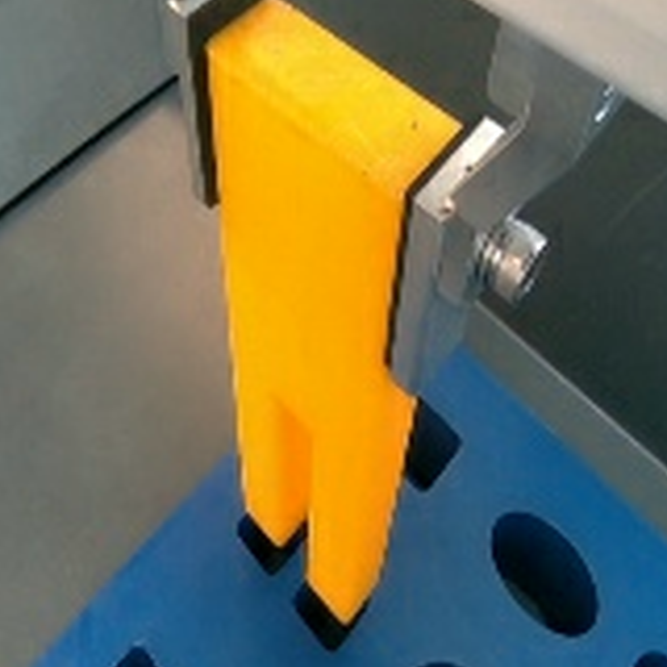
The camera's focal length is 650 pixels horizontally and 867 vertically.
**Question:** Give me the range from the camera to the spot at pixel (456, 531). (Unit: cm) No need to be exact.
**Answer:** 27

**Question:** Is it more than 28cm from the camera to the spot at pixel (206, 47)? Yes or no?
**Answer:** no

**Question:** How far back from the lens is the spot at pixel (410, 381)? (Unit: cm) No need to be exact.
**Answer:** 13

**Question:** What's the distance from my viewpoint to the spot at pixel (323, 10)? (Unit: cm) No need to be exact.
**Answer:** 44

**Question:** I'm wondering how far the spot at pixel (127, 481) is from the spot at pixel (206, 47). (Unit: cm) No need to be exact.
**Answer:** 23

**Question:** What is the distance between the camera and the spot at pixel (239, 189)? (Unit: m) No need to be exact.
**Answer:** 0.15

